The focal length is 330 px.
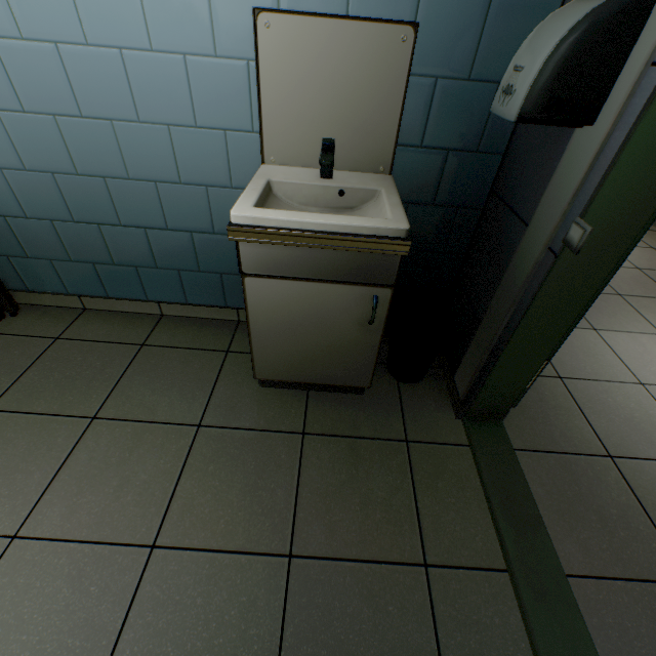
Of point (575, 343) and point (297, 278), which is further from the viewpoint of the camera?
point (575, 343)

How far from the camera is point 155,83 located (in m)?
1.35

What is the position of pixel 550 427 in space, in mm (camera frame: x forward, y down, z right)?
(1703, 519, 1158)

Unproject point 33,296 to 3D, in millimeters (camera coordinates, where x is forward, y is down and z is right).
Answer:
(2094, -200, -1881)

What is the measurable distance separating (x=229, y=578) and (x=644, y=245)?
481cm

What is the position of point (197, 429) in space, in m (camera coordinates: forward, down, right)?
(1.56, 0.48, -0.62)

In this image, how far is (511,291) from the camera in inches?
50.8

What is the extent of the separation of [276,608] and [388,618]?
38 cm

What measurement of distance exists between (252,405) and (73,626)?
941mm

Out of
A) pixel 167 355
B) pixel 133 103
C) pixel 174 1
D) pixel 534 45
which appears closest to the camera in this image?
pixel 534 45

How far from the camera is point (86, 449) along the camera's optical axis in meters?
1.45

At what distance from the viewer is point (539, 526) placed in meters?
1.31

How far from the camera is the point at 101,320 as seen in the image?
81.8 inches

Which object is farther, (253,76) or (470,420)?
(470,420)

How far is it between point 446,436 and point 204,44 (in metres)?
1.98

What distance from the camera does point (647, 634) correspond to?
111 centimetres

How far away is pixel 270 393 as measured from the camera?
175 centimetres

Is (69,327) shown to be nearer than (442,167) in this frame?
No

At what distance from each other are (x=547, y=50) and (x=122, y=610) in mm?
2084

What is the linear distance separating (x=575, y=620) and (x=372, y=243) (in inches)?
56.4

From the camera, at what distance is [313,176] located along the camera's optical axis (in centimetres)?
141

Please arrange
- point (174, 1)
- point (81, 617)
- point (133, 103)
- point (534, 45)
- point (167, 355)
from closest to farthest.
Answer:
1. point (534, 45)
2. point (81, 617)
3. point (174, 1)
4. point (133, 103)
5. point (167, 355)

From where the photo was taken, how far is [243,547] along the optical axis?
121cm
